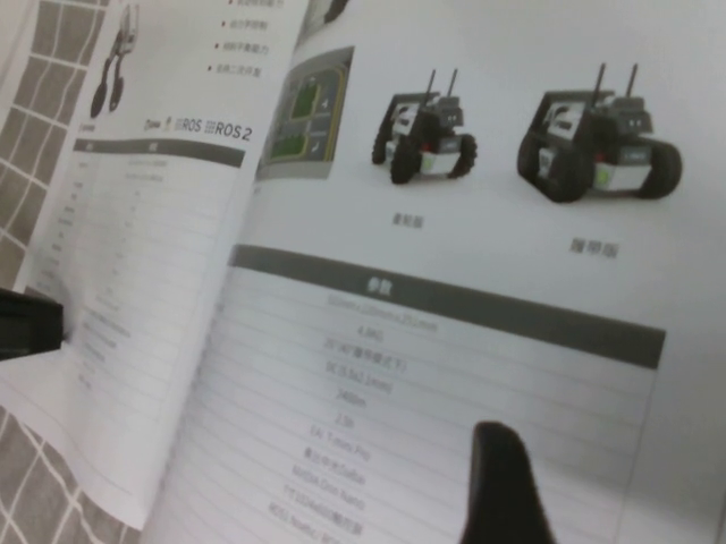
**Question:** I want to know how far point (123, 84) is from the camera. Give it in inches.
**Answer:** Roughly 14.7 inches from the viewpoint.

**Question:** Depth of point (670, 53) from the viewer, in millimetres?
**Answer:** 155 millimetres.

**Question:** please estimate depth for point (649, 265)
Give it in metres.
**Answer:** It's about 0.141 metres away.

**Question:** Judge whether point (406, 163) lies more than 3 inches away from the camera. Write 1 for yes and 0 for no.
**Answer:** 1

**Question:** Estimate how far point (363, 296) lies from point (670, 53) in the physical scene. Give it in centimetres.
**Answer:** Just about 9.3 centimetres.

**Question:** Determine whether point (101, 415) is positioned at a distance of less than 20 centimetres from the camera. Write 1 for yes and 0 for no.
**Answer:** 0

